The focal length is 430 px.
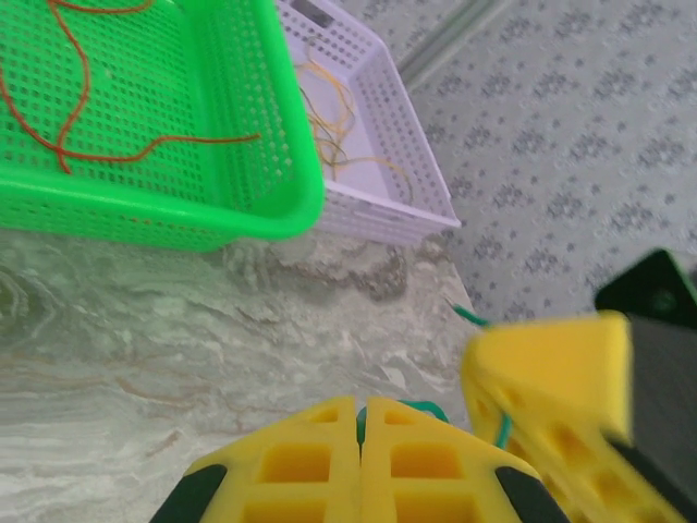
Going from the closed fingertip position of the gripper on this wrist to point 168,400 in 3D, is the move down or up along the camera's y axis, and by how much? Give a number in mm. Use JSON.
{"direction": "down", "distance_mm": 53}

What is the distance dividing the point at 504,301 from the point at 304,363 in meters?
0.41

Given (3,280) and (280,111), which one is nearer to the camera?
(3,280)

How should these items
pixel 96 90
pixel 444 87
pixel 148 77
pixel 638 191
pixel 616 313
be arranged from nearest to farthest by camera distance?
pixel 616 313, pixel 96 90, pixel 148 77, pixel 638 191, pixel 444 87

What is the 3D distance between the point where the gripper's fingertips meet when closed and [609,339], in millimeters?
65

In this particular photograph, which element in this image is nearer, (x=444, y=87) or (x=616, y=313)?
(x=616, y=313)

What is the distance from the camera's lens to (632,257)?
555 millimetres

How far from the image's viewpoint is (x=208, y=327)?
1.037 feet

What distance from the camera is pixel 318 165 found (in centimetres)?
33.6

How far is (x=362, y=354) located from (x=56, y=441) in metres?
0.26

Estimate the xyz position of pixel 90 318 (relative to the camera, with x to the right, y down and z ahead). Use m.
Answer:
(-0.163, 0.035, 0.262)

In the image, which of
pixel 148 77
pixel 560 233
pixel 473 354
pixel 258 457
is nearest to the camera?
pixel 258 457

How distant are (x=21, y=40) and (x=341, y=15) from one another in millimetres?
398

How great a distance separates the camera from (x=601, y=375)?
0.321ft

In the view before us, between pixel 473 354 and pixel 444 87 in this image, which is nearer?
pixel 473 354

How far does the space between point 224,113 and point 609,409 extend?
39.0cm

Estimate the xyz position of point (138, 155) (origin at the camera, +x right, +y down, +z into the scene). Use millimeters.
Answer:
(-167, -83, 330)

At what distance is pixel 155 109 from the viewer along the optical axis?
36.9 centimetres

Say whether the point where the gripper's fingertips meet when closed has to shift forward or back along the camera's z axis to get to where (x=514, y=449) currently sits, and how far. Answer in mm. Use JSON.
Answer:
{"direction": "forward", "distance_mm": 21}

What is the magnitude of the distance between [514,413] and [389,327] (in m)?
0.36

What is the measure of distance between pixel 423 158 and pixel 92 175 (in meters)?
0.39

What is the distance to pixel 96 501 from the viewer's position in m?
0.22

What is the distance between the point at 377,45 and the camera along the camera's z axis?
641 mm

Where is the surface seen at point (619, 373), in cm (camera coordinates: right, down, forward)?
(6.1, 2.6, 9.8)

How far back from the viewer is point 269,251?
39.5 centimetres

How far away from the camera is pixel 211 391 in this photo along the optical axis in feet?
0.97

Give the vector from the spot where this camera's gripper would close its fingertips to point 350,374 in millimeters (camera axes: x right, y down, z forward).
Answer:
(-5, 68, 301)
